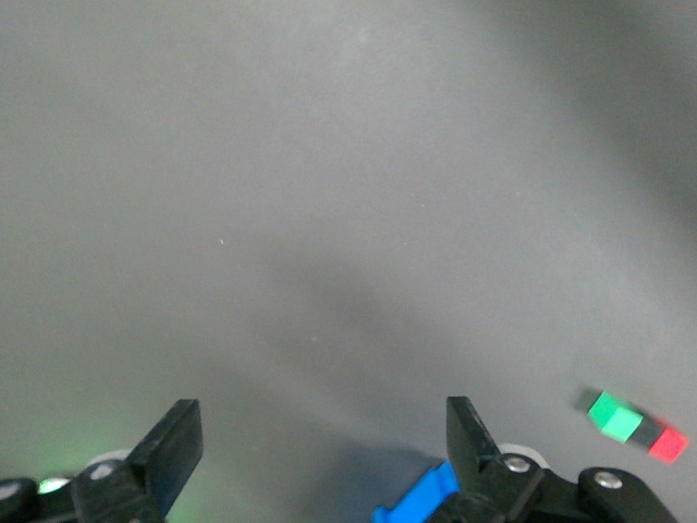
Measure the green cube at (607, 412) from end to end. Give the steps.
Physical size: about 5.7 cm
Edge pixels: (594, 403), (632, 431)
Apparent size = sqrt((632 - 594)^2 + (431 - 403)^2) = 47 px
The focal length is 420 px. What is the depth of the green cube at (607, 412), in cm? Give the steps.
Distance = focal length * physical size / apparent size = 420 * 5.7 / 47 = 50.9 cm
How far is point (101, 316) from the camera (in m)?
0.52
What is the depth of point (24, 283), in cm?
50.6
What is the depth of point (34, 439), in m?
0.57
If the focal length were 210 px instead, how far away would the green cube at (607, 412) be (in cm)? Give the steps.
Distance = focal length * physical size / apparent size = 210 * 5.7 / 47 = 25.5 cm
